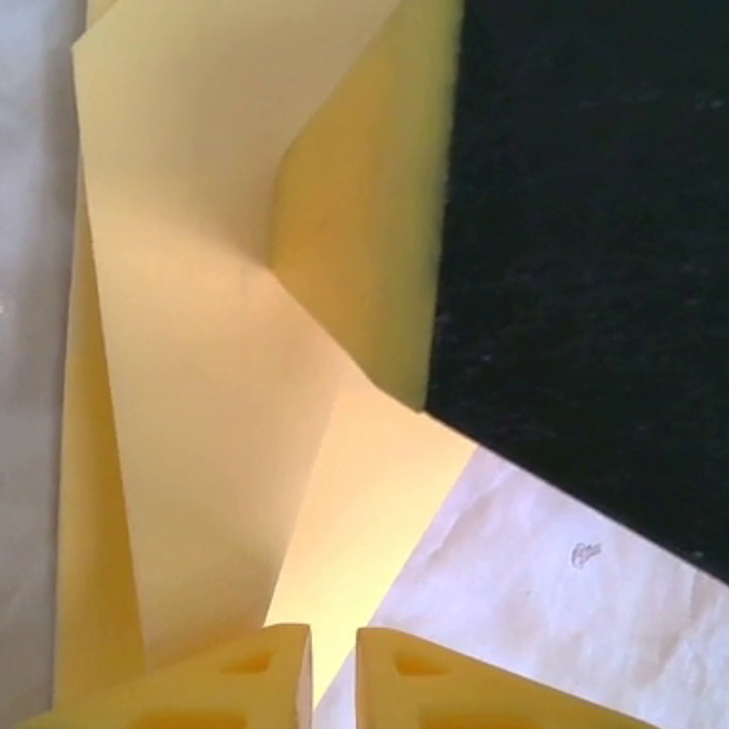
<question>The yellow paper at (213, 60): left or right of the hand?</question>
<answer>left</answer>
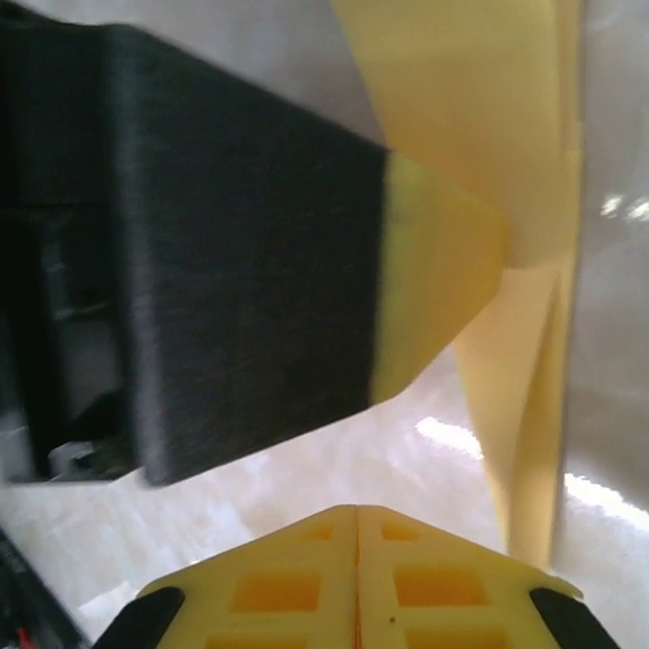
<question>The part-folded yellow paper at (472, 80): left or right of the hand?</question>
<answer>right</answer>
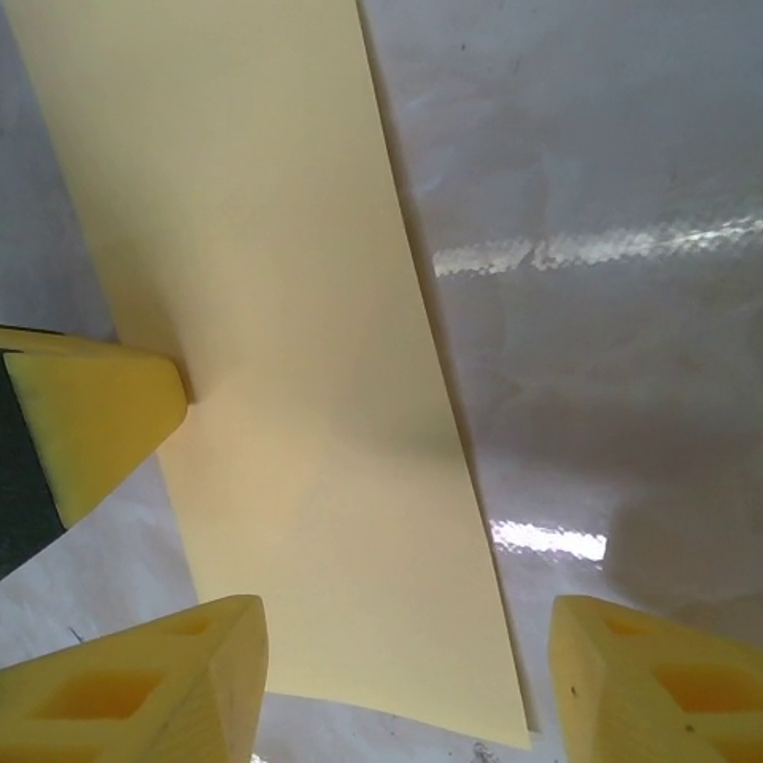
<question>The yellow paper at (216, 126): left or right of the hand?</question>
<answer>left</answer>
